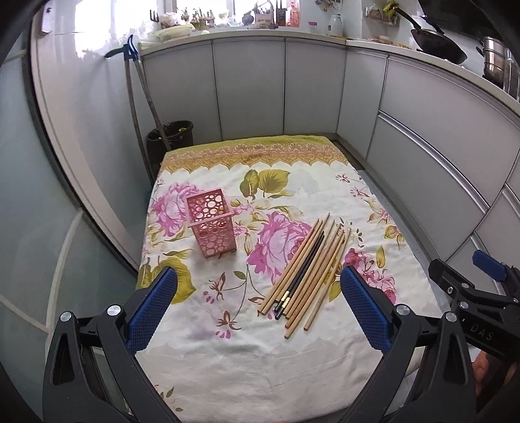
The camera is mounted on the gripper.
Starting from the centre of the picture, which direction leads away from the black bin at (x=179, y=138), right or left? -> right
The black bin at (x=179, y=138) would vanish from the frame earliest under a pan in which direction, right or left? -> right
